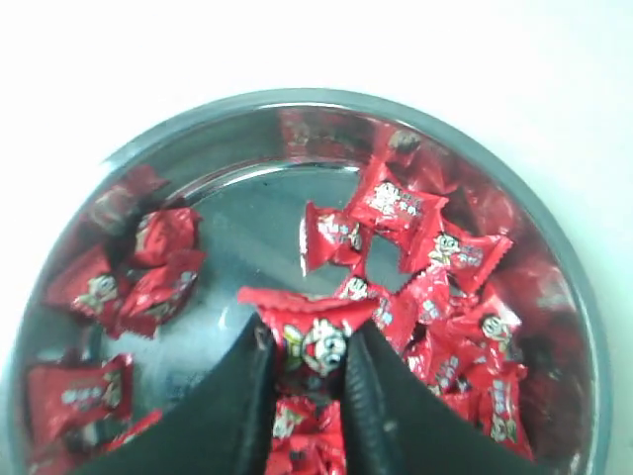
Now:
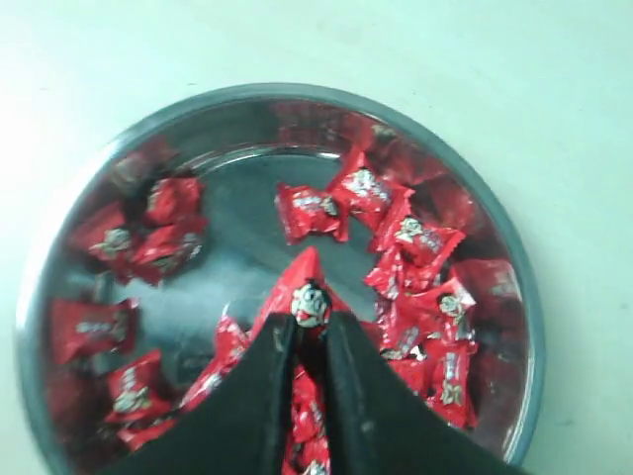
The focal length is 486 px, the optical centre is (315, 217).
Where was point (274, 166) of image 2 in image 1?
[277, 185]
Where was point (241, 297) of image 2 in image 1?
hidden
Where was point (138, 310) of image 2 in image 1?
[133, 367]
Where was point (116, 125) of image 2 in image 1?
[91, 152]
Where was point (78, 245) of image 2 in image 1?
[58, 300]
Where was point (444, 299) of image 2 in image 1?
[487, 321]
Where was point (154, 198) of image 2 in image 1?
[143, 236]
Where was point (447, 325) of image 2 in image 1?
[492, 351]
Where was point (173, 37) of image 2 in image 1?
[149, 47]
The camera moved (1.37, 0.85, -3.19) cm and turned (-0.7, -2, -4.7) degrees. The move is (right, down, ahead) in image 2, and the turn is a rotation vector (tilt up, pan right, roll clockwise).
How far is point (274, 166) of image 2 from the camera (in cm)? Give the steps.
In image 1: (277, 185)
Lens distortion: small
Without the rotation = (277, 185) rotated by (0.7, 2, 4.7) degrees = (297, 177)
Shift in x = 297 - 274 = 23 px
Pixels from centre = 297 - 315 = -18 px
Depth = (focal length * move right - pixels from centre * move ahead) / shift = (486 * 1.37 - (-18) * (-3.19)) / 23 = (665.82 - 57.42) / 23 = 608.4 / 23 = 26.5 cm
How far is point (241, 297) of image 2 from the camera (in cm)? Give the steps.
In image 1: hidden, so can't triangulate
Depth by eye ≈ 25.1 cm
